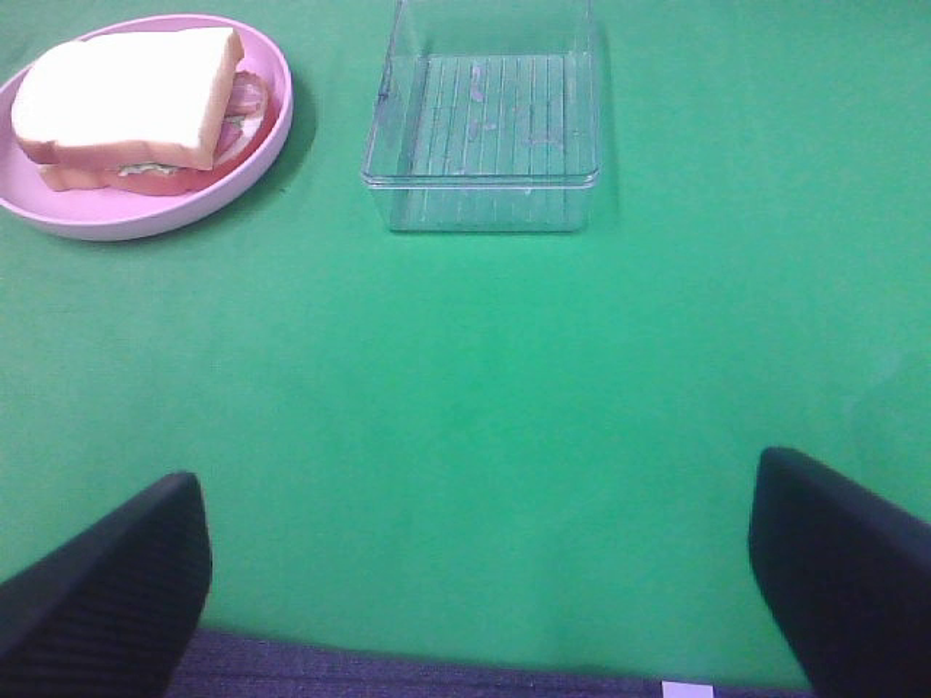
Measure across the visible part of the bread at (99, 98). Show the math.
True span ≈ 13.7 cm
Edge pixels: (16, 98), (229, 98)
Apparent span = 229 - 16 = 213 px
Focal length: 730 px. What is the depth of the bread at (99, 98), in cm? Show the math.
Distance from the camera = focal length × true span / apparent span = 730 × 13.7 / 213 = 47.0 cm
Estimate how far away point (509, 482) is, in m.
0.339
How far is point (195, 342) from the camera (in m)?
0.397
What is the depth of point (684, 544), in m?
0.317
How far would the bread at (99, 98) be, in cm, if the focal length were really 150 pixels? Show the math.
Distance from the camera = focal length × true span / apparent span = 150 × 13.7 / 213 = 9.6 cm
